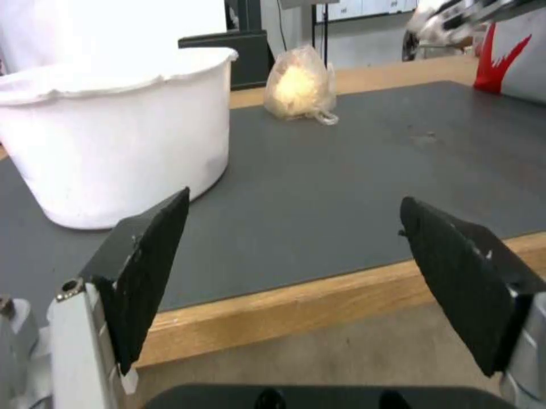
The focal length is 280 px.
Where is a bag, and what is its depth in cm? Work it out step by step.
Location: (300, 88)
Opposite edges: (268, 78), (335, 87)
Span in pixels = √((335 - 268)² + (87 - 78)²) = 68 px
Actual span ≈ 10.5 cm
Distance = focal length × actual span / span in pixels = 280 × 10.5 / 68 = 43.2 cm
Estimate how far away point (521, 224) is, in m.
0.20
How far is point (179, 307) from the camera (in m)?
0.17
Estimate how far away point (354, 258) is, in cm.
18.9
